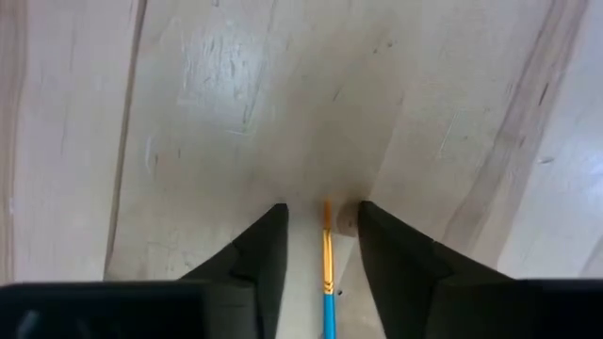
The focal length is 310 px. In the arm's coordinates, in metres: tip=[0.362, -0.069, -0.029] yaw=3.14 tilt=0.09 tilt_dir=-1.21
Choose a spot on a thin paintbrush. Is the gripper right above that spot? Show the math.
Thin paintbrush: pixel (327, 283)
Where the gripper would land: (329, 220)
Gap right in the image ≈ -0.002 m
Gap up in the image ≈ -0.009 m
Image right, in the arm's axes = (cos(yaw), sin(yaw)) = (cos(3.14), sin(3.14)) = (-1.000, 0.002)
Image up, in the arm's axes = (-sin(yaw), cos(yaw)) = (-0.002, -1.000)
Move = gap right · image right + gap up · image up = -0.002 · (-1.000, 0.002) + (-0.009) · (-0.002, -1.000) = (0.002, 0.009) m
Target = tip + move = (0.362, -0.069) + (0.002, 0.009) = (0.364, -0.060) m
Distance to move = √(0.002² + 0.009²) = 0.009 m
Lined up (within 0.02 m)? 0.009 < 0.02, so yes
